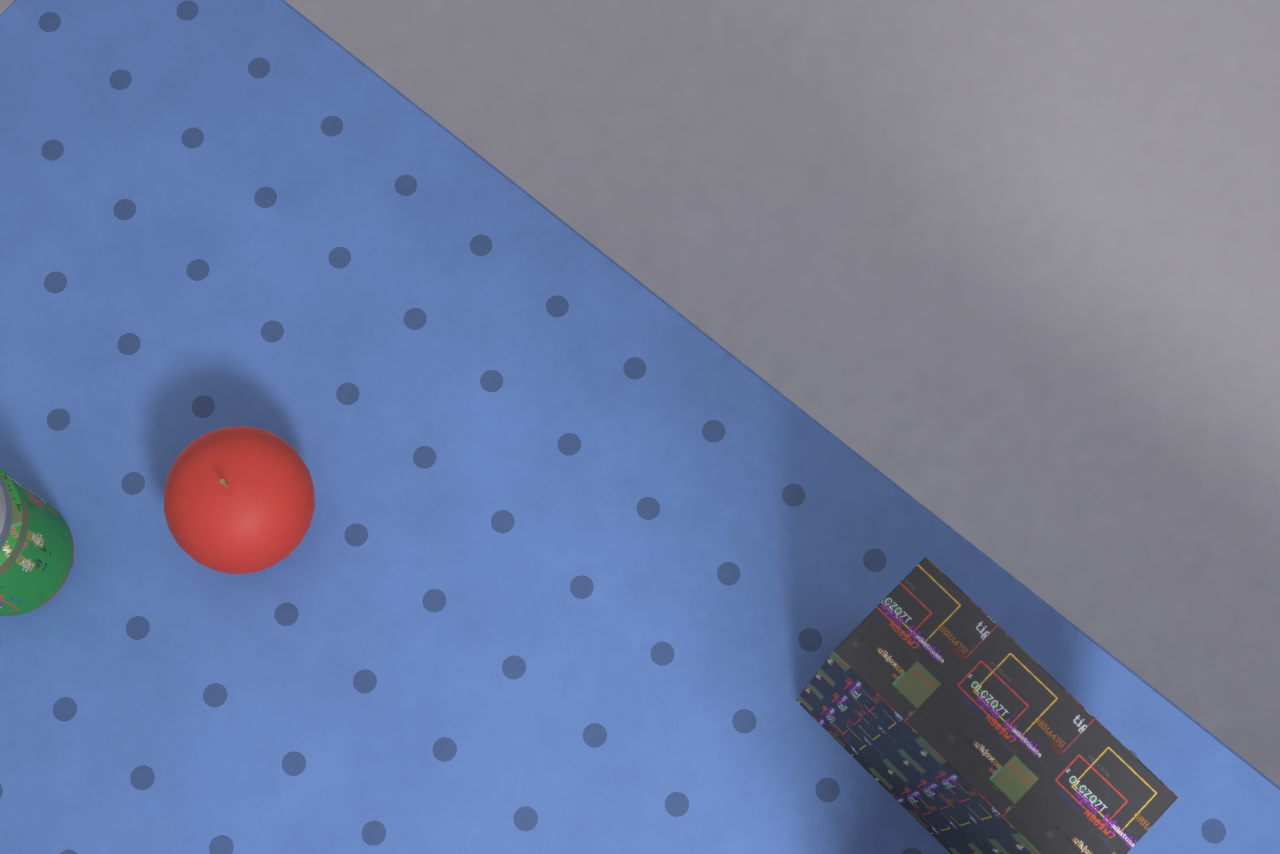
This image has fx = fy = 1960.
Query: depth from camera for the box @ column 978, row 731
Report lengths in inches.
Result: It's 34.8 inches away.
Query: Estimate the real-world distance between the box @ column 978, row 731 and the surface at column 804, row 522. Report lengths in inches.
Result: Just about 10.1 inches.
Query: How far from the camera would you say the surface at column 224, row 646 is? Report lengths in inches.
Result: About 43.2 inches.
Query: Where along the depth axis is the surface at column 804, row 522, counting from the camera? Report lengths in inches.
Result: Depth: 44.0 inches.
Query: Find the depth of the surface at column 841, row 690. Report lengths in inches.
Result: Estimated at 37.4 inches.
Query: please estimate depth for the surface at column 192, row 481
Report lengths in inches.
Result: The camera is 41.2 inches from the surface at column 192, row 481.
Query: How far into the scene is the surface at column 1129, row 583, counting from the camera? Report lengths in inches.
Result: Its depth is about 71.7 inches.
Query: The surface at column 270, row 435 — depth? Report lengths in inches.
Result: Roughly 42.2 inches from the viewpoint.
